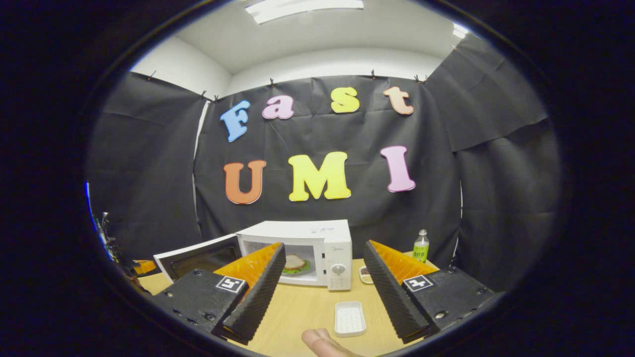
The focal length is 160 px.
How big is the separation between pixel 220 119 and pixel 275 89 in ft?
1.68

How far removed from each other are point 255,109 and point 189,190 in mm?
810

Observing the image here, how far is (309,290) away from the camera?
45.1 centimetres

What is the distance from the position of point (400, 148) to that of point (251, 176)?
3.060 feet

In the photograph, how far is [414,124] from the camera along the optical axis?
0.84 metres

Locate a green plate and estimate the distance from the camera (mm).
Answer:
(306, 267), 564 mm

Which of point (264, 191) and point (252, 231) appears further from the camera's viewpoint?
point (264, 191)

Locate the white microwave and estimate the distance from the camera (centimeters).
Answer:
[317, 233], 51.4 centimeters

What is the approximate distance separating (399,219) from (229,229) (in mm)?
1060

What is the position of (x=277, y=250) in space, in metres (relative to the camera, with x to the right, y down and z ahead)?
(-0.039, 0.072, 0.131)

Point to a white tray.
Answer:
(349,317)

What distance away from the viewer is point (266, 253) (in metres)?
0.12

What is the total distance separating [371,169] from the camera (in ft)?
2.85

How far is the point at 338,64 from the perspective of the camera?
1.28 m

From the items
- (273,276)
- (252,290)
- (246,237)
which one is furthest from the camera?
(246,237)

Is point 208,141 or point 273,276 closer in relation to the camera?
point 273,276

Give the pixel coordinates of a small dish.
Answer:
(366,273)

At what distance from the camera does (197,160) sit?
0.95m

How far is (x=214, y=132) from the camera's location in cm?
99.7

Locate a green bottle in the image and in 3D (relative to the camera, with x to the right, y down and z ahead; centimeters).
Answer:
(421,246), at (38.5, 27.9, 46.2)

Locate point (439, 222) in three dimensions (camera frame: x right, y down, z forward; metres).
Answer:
(0.738, 0.287, 0.737)

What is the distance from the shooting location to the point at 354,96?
37.24 inches
